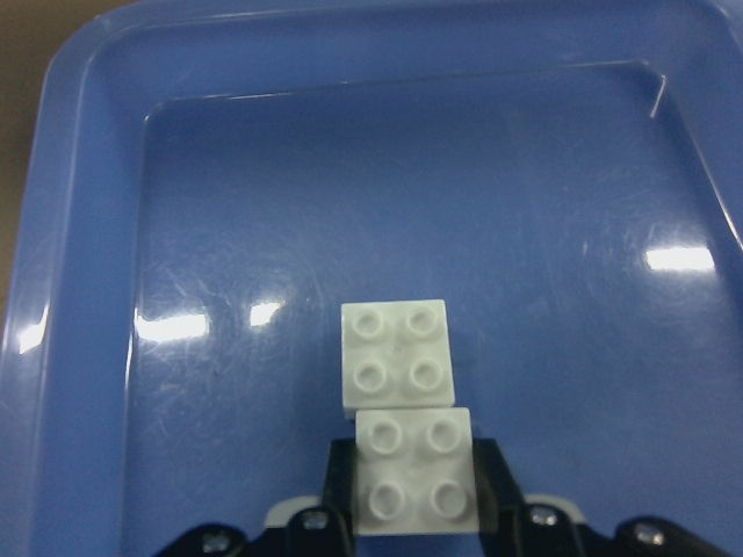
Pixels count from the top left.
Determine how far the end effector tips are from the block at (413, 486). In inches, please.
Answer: 0.7 inches
